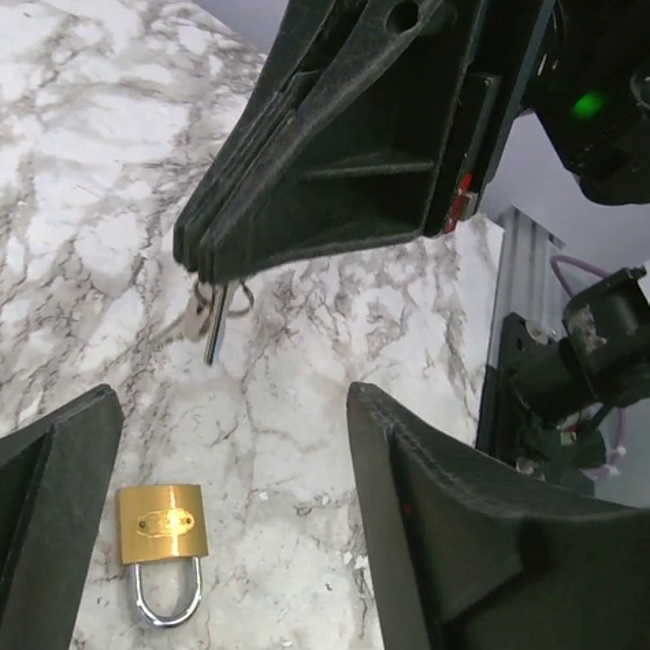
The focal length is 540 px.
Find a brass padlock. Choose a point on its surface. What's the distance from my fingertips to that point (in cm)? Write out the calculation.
Where the fingertips would meet: at (232, 395), depth: about 14.9 cm
Brass padlock: at (160, 516), depth: about 28.7 cm
Forward = object depth - fingertip depth = 28.7 - 14.9 = 13.8 cm
Right of the fingertips: about -4.5 cm
Down from the fingertips: about 8.2 cm
Total distance = sqrt(forward^2 + right^2 + down^2) = sqrt(13.8^2 + (-4.5)^2 + 8.2^2) = 16.7 cm
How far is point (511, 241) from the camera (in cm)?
66.9
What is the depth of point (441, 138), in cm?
15.7
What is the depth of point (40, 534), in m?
0.09
